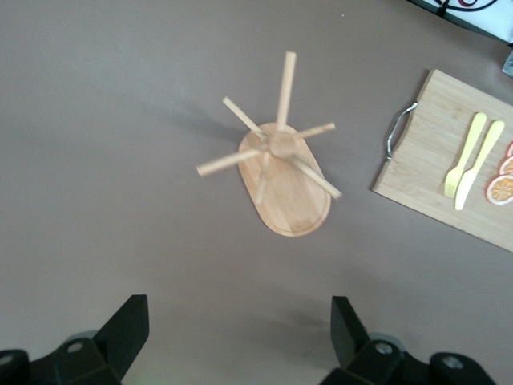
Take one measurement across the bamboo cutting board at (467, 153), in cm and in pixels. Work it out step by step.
Actual size ≈ 24.0 cm
Endpoints: (439, 220), (492, 97)
Apparent size = √((492 - 439)² + (220 - 97)²) = 134 px
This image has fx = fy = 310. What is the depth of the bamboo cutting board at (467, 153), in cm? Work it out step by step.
Distance from the camera = focal length × actual size / apparent size = 310 × 24.0 / 134 = 55.5 cm
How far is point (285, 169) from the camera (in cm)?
57.2
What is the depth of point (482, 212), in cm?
59.0
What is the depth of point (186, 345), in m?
0.633
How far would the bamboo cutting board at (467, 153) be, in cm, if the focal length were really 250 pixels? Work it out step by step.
Distance from the camera = focal length × actual size / apparent size = 250 × 24.0 / 134 = 44.8 cm
